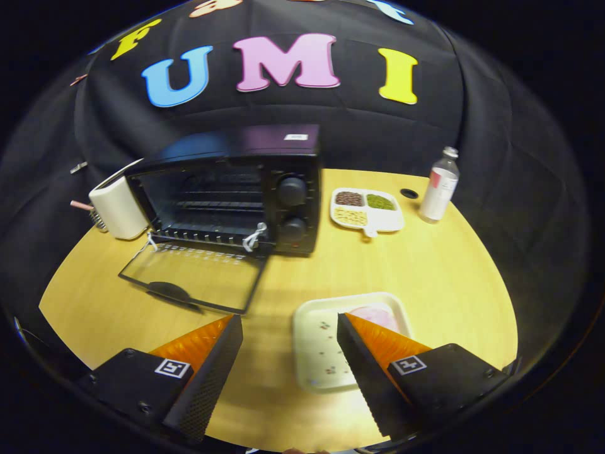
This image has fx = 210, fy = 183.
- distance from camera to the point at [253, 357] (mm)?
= 205
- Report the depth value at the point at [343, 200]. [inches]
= 18.0
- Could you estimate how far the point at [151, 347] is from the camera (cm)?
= 18.9
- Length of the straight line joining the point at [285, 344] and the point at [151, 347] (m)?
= 0.204
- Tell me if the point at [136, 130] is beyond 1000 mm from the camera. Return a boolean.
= false
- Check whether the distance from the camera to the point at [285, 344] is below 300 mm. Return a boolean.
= true
